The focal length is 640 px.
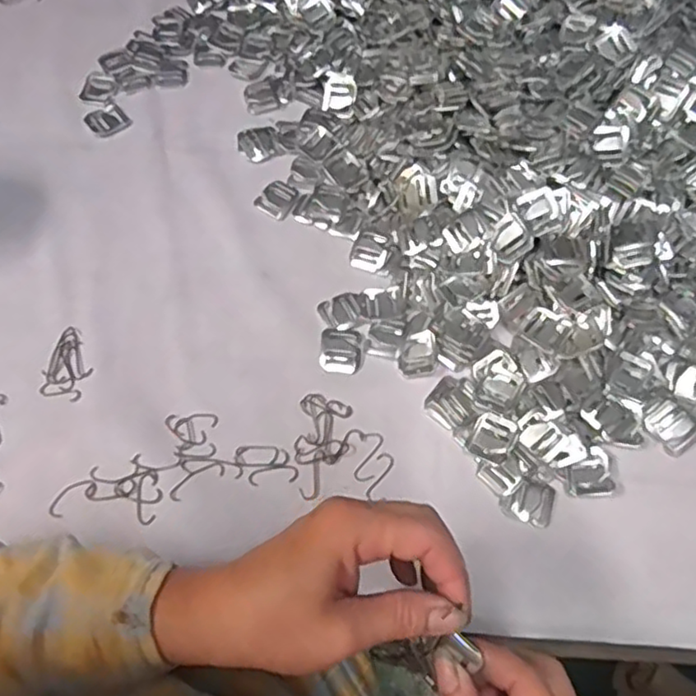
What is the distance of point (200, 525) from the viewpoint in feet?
1.438

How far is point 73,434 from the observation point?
0.465 m

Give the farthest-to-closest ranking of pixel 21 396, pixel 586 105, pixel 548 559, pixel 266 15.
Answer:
pixel 266 15
pixel 586 105
pixel 21 396
pixel 548 559

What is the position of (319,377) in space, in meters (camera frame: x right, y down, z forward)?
(-0.021, 0.022, 0.483)

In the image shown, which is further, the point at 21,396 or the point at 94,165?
the point at 94,165

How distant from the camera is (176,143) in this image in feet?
1.900

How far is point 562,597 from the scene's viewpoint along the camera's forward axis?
416 mm

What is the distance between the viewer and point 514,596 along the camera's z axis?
0.417 meters

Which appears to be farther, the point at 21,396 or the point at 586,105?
the point at 586,105

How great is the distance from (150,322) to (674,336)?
1.322ft

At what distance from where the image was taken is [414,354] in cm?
48.7

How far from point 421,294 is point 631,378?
16.5 cm

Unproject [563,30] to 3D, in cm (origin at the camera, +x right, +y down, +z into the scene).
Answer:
(18.5, -27.4, 55.4)

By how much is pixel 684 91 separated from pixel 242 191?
1.250 feet

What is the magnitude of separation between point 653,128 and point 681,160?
1.37 inches

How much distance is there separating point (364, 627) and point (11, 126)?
55.4 centimetres

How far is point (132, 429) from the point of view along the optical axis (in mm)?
464

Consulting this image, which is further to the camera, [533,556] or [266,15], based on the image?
[266,15]

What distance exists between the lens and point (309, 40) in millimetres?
610

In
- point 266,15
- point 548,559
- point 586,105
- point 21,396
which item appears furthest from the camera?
point 266,15

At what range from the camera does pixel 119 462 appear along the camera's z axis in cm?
45.3

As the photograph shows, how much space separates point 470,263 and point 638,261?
12.6 centimetres

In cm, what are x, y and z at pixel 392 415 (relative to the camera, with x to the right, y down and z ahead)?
(3.2, 5.0, 47.0)
